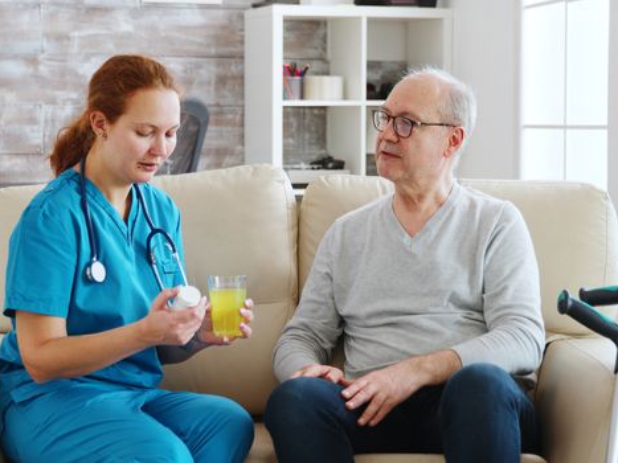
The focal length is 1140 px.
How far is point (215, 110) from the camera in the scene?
17.3 feet

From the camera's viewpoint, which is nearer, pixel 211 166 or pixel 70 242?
pixel 70 242

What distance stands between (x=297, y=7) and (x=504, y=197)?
2.41m

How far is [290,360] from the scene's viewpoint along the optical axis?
7.98ft

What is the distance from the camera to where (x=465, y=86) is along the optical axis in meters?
2.61

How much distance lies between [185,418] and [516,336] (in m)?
0.70

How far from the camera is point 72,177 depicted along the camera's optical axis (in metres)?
2.24

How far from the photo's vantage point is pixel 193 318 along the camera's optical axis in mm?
2022

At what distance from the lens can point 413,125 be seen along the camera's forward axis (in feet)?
8.34

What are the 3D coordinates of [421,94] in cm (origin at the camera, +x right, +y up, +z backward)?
(25, 31, -255)

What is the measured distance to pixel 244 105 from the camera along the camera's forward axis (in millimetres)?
5311

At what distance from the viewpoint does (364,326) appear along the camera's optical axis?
8.24ft

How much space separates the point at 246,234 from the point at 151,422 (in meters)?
0.70

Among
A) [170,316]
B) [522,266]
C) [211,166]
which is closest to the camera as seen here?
[170,316]

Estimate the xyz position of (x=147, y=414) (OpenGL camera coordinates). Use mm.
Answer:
(-312, -354, -2201)

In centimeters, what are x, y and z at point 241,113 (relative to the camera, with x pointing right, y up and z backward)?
(-31, 55, -531)

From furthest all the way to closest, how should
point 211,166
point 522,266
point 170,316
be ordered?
point 211,166 → point 522,266 → point 170,316

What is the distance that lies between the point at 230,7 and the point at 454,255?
3.02 metres

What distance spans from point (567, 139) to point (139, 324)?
8.93 feet

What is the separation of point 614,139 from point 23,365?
8.12 feet

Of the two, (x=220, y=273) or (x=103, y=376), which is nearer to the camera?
(x=103, y=376)

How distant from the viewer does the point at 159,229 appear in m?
2.30
